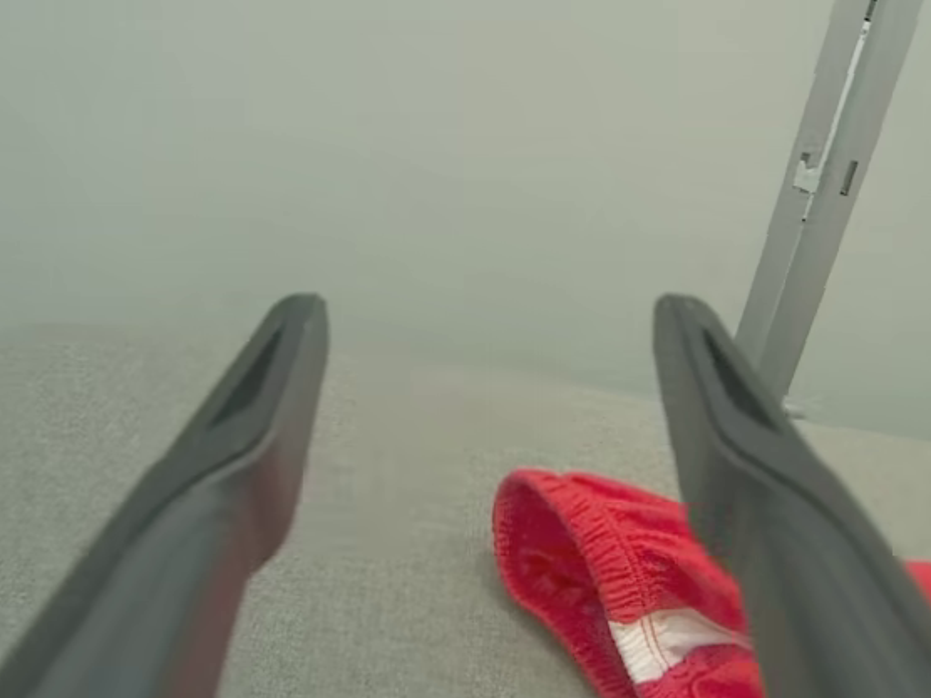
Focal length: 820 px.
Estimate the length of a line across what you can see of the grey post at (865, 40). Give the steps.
Real size: about 7.9 cm
Endpoints: (826, 29), (907, 53)
Size in the image = sqrt((907 - 826)^2 + (53 - 29)^2) = 84 px
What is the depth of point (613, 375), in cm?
85.6
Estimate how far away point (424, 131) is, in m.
0.772
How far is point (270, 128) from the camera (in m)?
0.772
